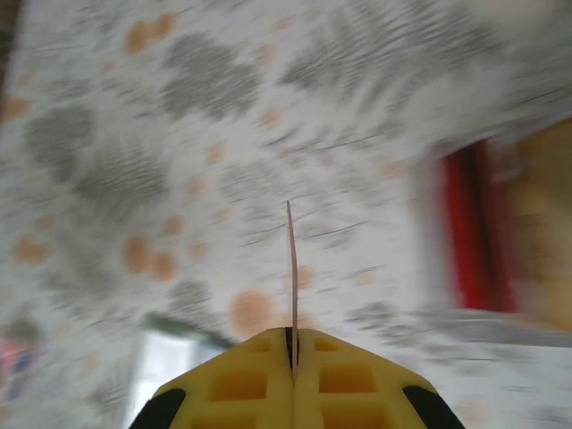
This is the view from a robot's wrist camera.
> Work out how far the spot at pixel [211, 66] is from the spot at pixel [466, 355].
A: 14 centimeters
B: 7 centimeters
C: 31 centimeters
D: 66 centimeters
C
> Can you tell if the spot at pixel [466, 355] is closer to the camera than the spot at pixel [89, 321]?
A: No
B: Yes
B
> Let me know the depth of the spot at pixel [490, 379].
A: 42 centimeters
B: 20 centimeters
B
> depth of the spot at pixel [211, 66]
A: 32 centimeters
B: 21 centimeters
A
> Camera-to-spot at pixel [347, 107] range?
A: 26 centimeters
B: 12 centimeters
A
